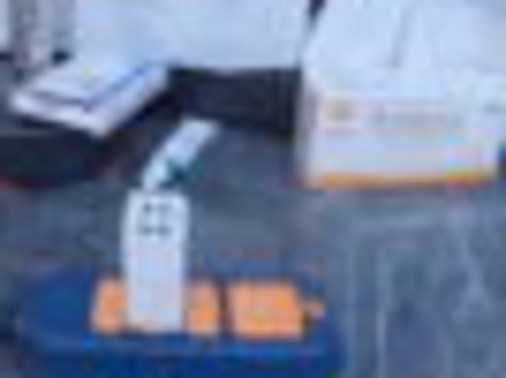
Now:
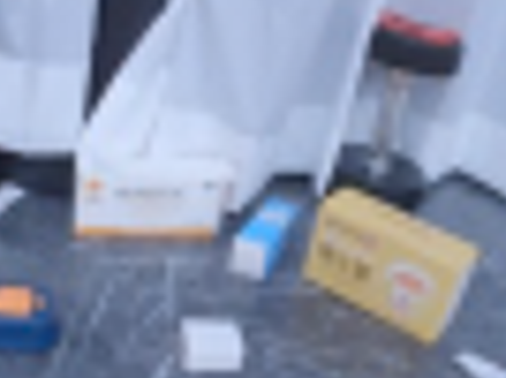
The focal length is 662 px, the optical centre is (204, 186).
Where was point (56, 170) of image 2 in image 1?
[268, 93]
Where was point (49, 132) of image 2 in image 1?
[259, 37]
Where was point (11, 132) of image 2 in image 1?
[199, 43]
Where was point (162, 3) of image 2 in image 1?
out of view
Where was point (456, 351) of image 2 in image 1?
out of view
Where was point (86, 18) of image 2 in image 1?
out of view
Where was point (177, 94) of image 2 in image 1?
out of view
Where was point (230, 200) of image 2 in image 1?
out of view
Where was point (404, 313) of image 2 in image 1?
out of view
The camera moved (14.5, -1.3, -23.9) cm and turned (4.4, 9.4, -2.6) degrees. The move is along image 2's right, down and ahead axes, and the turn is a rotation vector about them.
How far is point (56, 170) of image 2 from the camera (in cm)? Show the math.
In image 1: (268, 93)
Lens distortion: small
Corrected for the turn = (268, 93) rotated by (-4.4, -9.4, 2.6) degrees = (162, 145)
Parallax in x = 162 - 56 = 106 px
Pixels from centre = 162 - 204 = -42 px
Depth = (focal length · move right - pixels from centre · move ahead) / parallax = (662 · 14.5 - (-42) · (-23.9)) / 106 = (9599 - 1003.8) / 106 = 8595.2 / 106 = 81.1 cm
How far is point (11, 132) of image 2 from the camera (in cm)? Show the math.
In image 1: (199, 43)
Lens distortion: too large to triangulate
Depth by eye ≈ 77.4 cm
